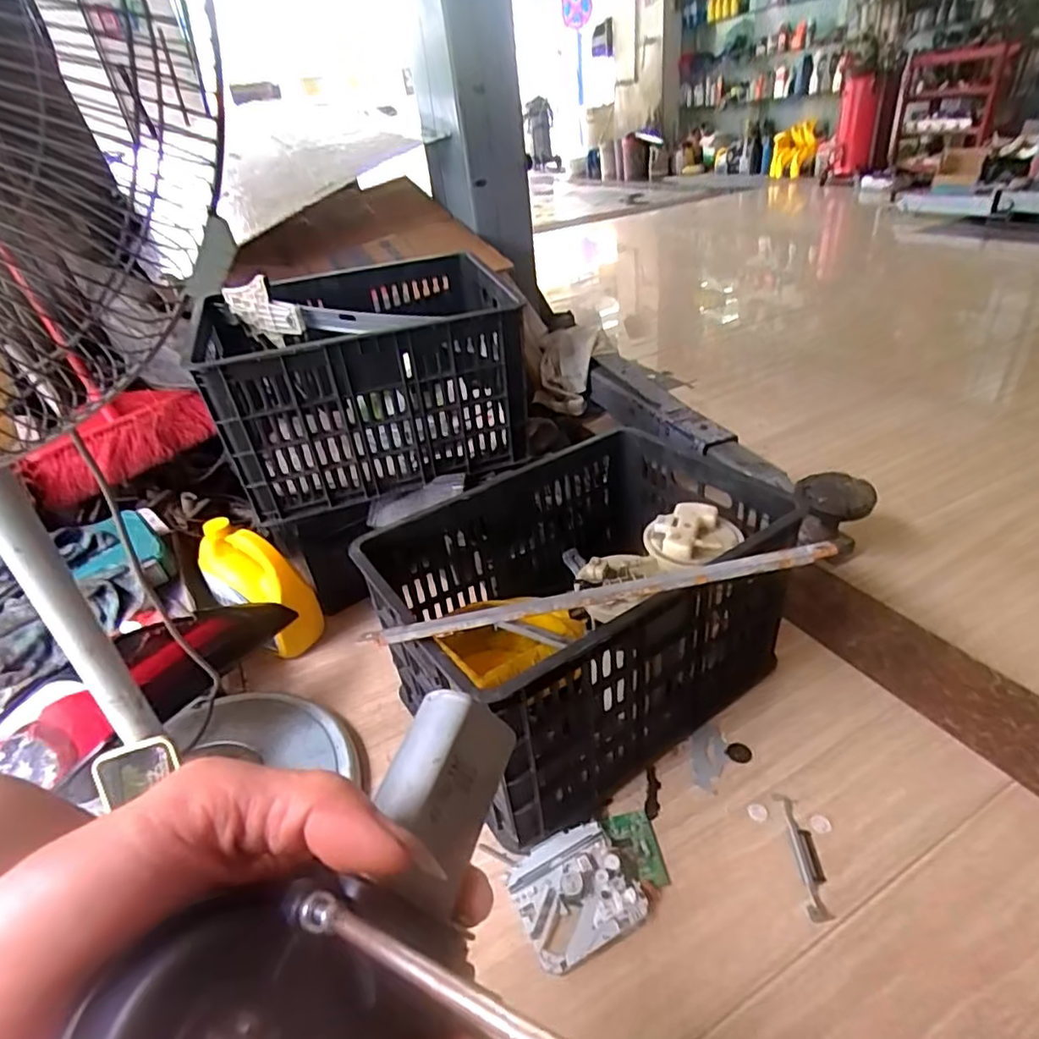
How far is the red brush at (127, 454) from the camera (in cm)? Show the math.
Edge pixels: (28, 486), (202, 399)
Real span parallel to the image plane: about 35.8 cm
Span in the image = sqrt((202 - 28)^2 + (486 - 399)^2) = 195 px
Focal length: about 610 px
Depth = focal length * real span / span in the image = 610 * 35.8 / 195 = 112.0 cm
